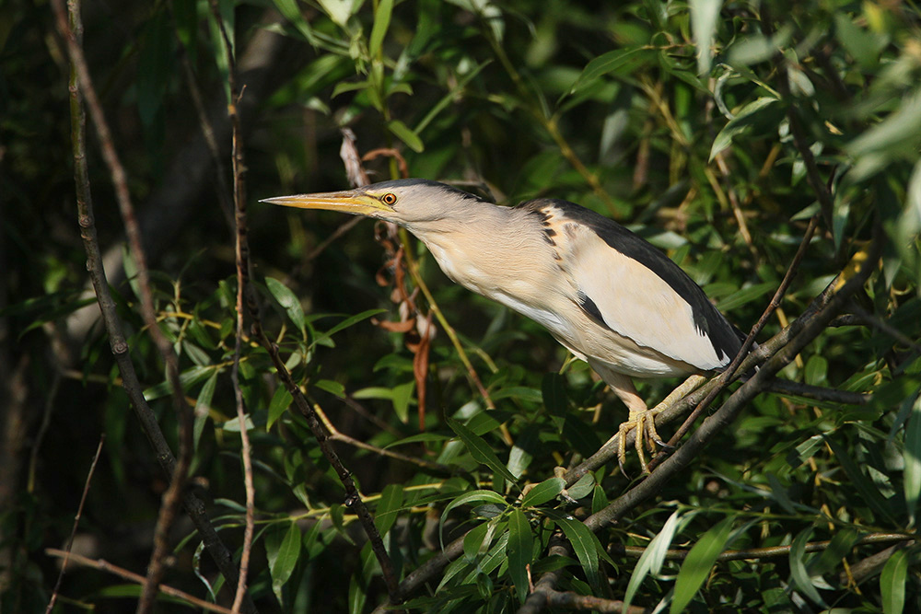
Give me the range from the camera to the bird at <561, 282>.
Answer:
23.4 inches
